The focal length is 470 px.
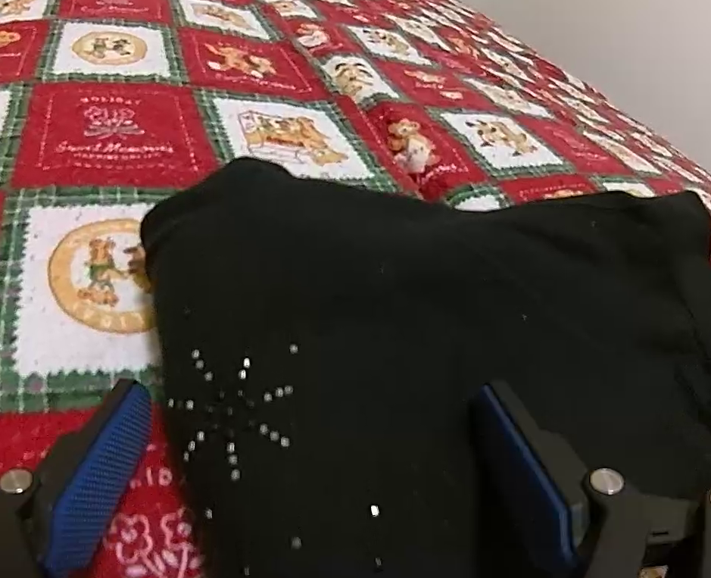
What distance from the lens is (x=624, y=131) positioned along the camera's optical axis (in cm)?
58.5

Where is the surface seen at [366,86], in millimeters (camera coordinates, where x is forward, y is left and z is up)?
(314, -10, 146)

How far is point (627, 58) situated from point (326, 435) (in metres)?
1.761

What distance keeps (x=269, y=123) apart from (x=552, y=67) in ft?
2.710

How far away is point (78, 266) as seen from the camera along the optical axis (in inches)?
5.23

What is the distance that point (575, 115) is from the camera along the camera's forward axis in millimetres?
506

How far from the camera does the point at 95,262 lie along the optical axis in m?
0.136

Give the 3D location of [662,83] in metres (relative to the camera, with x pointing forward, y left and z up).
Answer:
(1.206, -1.068, 0.662)

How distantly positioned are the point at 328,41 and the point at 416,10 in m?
0.406

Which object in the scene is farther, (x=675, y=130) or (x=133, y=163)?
(x=675, y=130)

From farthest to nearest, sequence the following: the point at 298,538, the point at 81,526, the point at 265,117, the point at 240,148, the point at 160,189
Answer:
the point at 265,117, the point at 240,148, the point at 160,189, the point at 298,538, the point at 81,526

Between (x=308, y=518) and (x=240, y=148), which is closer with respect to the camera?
(x=308, y=518)

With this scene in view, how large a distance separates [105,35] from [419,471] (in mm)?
309

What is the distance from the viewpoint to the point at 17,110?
168 mm

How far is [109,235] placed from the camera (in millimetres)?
146

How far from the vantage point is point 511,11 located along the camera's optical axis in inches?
66.41

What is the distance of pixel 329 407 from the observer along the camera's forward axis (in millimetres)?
110

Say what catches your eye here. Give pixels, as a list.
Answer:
- black pants (437, 349)
